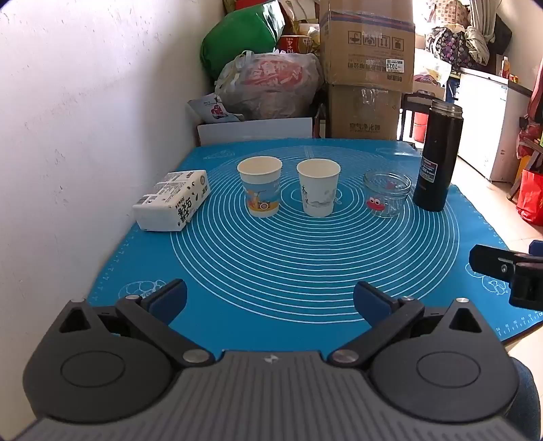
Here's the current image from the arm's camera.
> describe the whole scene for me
Two black gripper fingers reach in over a blue surface with thin white curved lines on it. Two paper cups, a clear cup, a tall black cylinder and a white box-like item stand toward the far side. Behind them are stacked cardboard boxes and stuffed plastic bags, with a plain white wall on the left.
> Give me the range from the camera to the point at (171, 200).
366 millimeters.
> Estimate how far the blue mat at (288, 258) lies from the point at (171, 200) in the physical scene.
195 millimeters.
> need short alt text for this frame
Black gripper jaws in front of cups and a dark flask on a blue tabletop.
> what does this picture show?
A gripper's view of a blue-covered table with a few cups, a tall black container and a small white box on it, and boxes and bags piled up behind.
